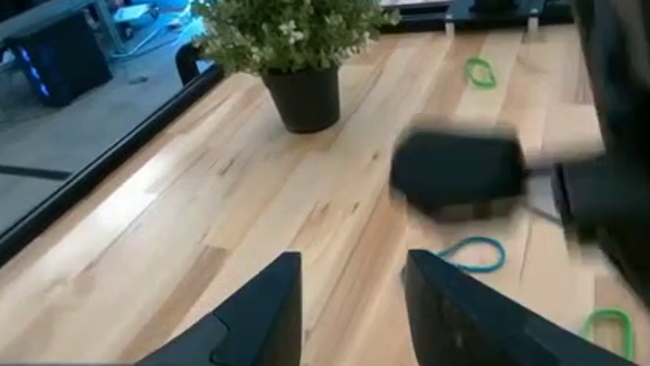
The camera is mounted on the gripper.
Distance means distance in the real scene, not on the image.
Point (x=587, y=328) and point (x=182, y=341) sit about 29 centimetres from each other.
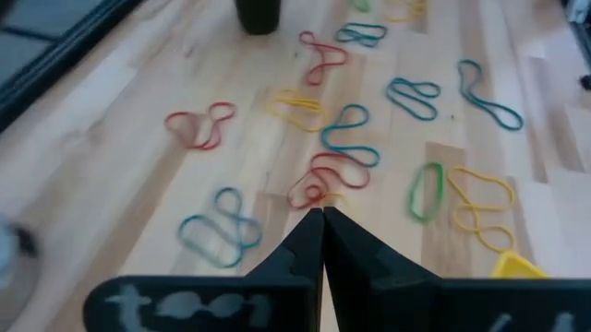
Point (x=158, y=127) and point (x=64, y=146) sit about 11 centimetres from each other.
